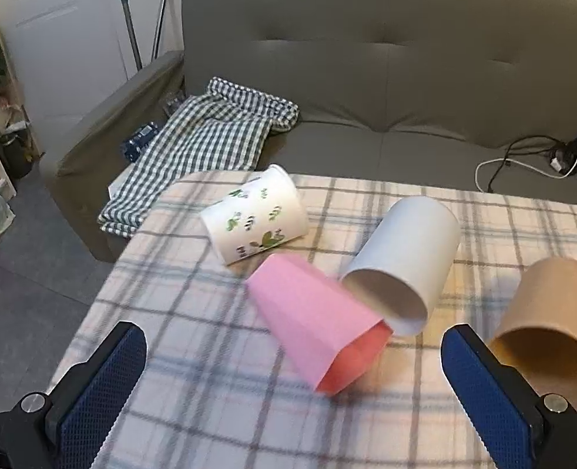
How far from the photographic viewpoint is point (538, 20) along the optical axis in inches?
24.20

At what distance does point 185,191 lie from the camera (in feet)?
1.362

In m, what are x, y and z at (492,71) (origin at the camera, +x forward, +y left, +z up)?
(0.733, -0.509, 0.404)

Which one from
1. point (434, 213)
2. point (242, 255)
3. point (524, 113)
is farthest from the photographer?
point (524, 113)

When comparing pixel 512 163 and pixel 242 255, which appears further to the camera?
pixel 512 163

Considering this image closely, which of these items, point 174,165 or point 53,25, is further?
point 53,25

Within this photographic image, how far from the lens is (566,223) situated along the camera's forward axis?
0.340 m

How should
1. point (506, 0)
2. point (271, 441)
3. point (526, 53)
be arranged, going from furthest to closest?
point (526, 53) → point (506, 0) → point (271, 441)

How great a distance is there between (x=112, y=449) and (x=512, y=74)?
3.350 feet

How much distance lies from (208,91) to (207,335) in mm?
834

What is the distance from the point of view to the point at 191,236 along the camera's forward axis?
35.9cm

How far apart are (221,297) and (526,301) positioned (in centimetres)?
24.0

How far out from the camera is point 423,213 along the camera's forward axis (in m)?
0.269

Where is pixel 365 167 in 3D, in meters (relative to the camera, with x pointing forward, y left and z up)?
(0.784, -0.172, 0.149)

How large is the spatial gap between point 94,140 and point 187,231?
55.6cm

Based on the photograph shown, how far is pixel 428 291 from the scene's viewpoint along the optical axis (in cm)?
22.9

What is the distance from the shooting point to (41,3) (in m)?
1.015

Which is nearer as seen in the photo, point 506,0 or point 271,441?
point 271,441

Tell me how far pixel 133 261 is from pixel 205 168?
45.9cm

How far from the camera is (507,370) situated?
7.7 centimetres

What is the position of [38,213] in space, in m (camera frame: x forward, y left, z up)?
(1.274, 1.065, 0.083)

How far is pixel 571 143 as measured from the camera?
74.1 cm

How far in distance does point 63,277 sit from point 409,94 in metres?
1.171
